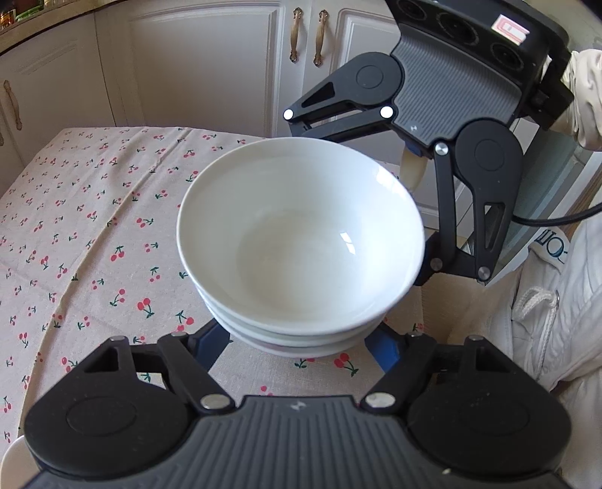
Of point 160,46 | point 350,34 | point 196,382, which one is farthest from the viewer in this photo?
point 160,46

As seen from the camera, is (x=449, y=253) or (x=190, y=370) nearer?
(x=190, y=370)

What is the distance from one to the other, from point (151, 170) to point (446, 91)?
292mm

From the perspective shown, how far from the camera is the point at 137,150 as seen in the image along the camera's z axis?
302 mm

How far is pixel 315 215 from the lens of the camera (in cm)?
16.0

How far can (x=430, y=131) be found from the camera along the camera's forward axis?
130mm

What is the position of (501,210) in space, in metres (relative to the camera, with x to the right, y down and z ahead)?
(0.104, -0.022, 0.116)

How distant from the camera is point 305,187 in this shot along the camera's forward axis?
0.15 meters

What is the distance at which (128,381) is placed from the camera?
61 mm

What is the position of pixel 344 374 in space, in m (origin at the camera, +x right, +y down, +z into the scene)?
(0.030, 0.082, 0.175)

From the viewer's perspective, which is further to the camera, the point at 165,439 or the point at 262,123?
the point at 262,123

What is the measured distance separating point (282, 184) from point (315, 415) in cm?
12.4

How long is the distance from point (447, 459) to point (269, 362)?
15.0 cm

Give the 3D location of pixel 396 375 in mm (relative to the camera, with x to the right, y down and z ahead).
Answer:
(28, 35, 72)

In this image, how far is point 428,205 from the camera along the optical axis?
0.83 metres

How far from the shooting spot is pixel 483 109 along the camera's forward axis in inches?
4.44

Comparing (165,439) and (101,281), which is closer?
(165,439)

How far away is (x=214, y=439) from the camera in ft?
0.15

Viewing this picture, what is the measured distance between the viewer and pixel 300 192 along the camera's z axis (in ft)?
0.51

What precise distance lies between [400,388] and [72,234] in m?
0.31

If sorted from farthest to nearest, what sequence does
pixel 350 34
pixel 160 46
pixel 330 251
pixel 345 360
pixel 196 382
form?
1. pixel 160 46
2. pixel 350 34
3. pixel 345 360
4. pixel 330 251
5. pixel 196 382

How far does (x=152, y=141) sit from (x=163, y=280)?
218mm

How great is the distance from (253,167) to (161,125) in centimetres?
79.8
